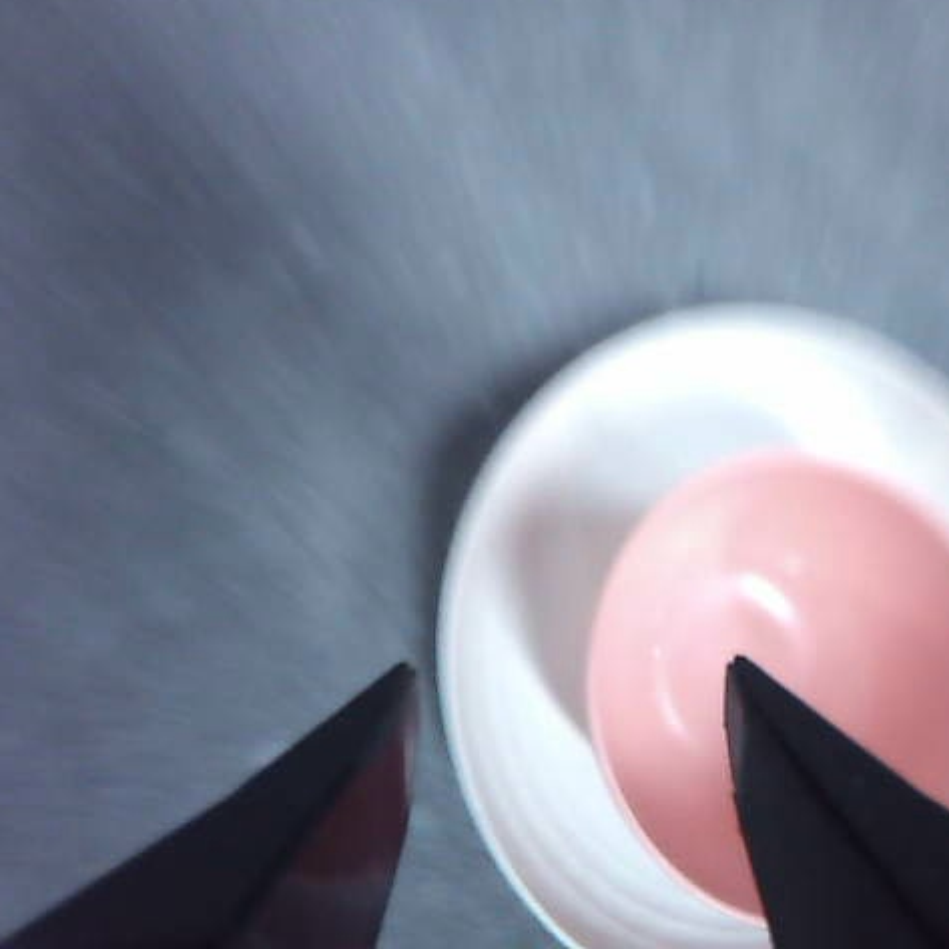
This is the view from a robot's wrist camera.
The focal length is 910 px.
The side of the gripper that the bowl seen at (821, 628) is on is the right.
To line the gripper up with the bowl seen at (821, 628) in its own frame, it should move 7.8 cm to the right and 8.0 cm down.
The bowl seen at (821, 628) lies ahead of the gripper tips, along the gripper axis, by 15.1 cm.
